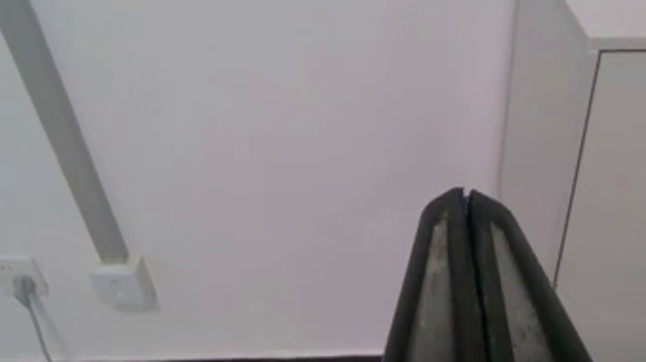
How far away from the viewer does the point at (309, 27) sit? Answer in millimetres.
About 612 mm from the camera.
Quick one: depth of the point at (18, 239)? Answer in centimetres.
I'd estimate 77.6 cm.
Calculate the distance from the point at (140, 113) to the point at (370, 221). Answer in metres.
The distance is about 0.274 m.
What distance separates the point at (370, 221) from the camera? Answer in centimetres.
72.8 cm or so.
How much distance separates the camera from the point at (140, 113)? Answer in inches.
That's 26.5 in.
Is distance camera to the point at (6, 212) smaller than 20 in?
No
